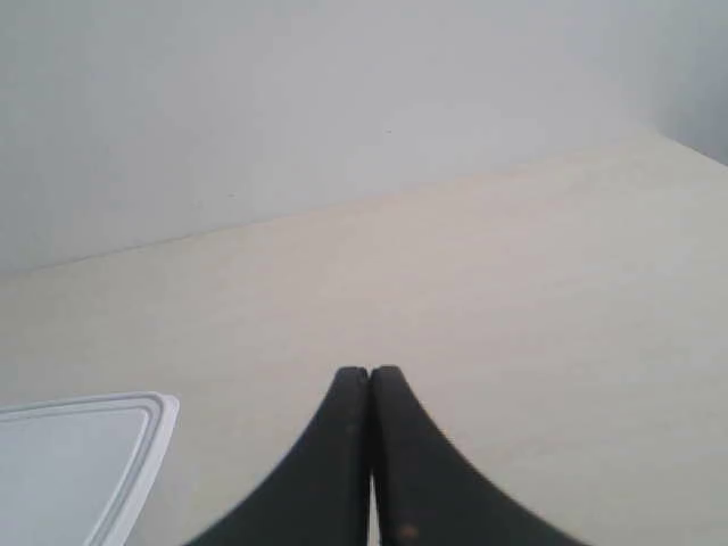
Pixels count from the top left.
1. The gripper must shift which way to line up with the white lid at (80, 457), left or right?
The white lid at (80, 457) is positioned to the gripper's left.
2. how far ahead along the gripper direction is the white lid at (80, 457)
In the pointing direction, the distance still to close between the jaws and the white lid at (80, 457) is 7.3 in.
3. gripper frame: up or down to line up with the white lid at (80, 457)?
To aim directly at the white lid at (80, 457), the end effector must shift, in its own frame, down.
